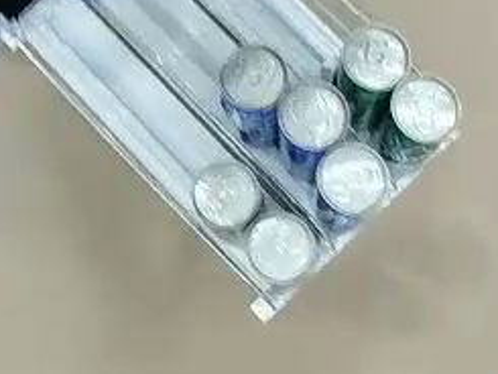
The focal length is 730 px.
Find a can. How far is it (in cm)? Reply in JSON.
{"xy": [253, 78], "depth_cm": 52.6}
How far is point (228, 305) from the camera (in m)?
0.660
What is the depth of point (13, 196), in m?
0.669
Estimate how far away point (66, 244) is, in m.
0.666
